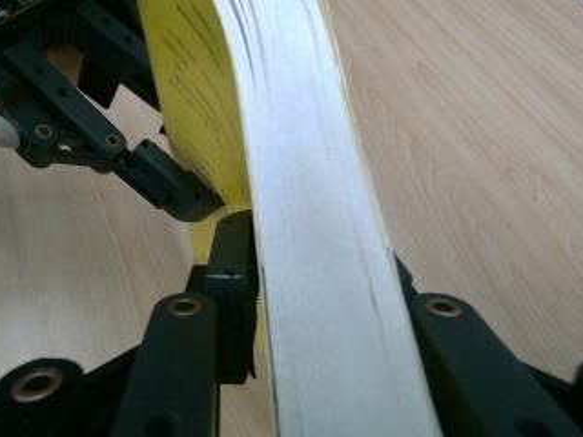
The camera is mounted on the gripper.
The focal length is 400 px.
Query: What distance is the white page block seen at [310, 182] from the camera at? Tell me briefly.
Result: Somewhere near 7.8 centimetres.
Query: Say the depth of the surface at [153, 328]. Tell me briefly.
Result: The camera is 6.5 centimetres from the surface at [153, 328].
